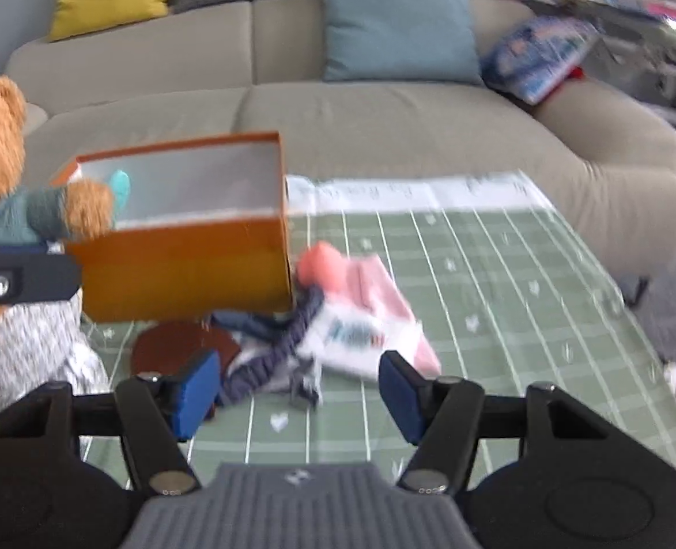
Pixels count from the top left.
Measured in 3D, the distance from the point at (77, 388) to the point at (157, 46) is one hundred seventeen centimetres.
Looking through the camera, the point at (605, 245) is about seventy-six centimetres away.
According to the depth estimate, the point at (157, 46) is one hundred nine centimetres from the camera.
